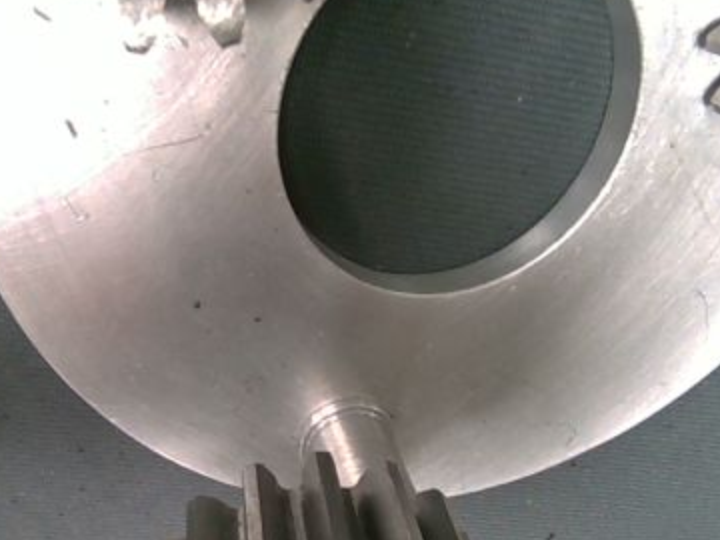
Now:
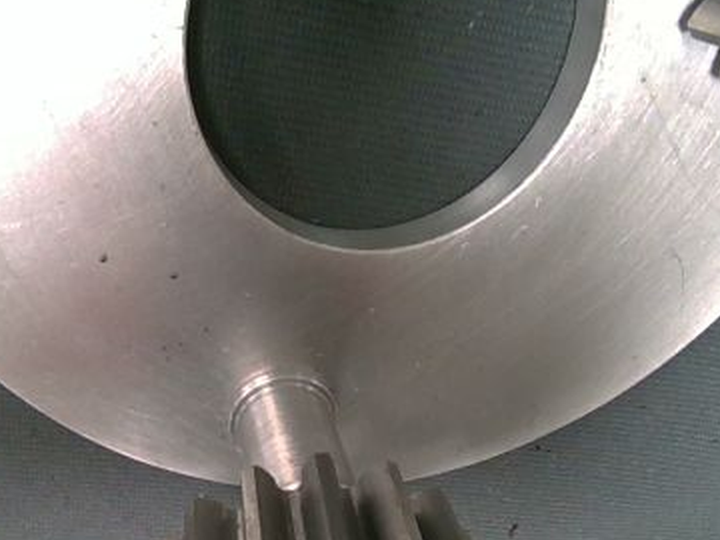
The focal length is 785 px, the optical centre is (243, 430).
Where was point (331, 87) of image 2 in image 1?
[396, 153]
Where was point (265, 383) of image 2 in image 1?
[333, 410]
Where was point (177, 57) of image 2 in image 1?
[270, 134]
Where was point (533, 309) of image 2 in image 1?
[572, 342]
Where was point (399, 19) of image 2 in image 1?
[457, 95]
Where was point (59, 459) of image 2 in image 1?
[141, 479]
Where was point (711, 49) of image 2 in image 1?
out of view
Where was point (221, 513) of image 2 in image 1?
on the gripper
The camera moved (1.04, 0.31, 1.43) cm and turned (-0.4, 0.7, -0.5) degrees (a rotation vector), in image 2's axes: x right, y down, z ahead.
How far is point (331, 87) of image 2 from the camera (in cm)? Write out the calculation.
Same point in image 1: (396, 153)
Lens distortion: small
Corrected for the turn = (396, 153) rotated by (0.4, -0.7, 0.5) degrees = (389, 149)
Parallax in y = 149 − 87 = 62 px
Pixels from centre = 149 − 430 = -281 px
Depth = (focal length × move down − pixels from centre × move ahead) ÷ parallax = (785 × 0.31 − (-281) × 1.43) ÷ 62 = (243.35 − (-401.83)) ÷ 62 = 645.18 ÷ 62 = 10.4 cm
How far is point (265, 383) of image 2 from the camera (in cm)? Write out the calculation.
Same point in image 1: (333, 410)
Lens distortion: small
Corrected for the turn = (333, 410) rotated by (0.4, -0.7, 0.5) degrees = (324, 405)
Parallax in x = 324 − 265 = 59 px
Pixels from centre = 324 − 243 = 81 px
Depth = (focal length × move right − pixels from centre × move ahead) ÷ parallax = (785 × 1.04 − 81 × 1.43) ÷ 59 = (816.4 − 115.83) ÷ 59 = 700.57 ÷ 59 = 11.9 cm
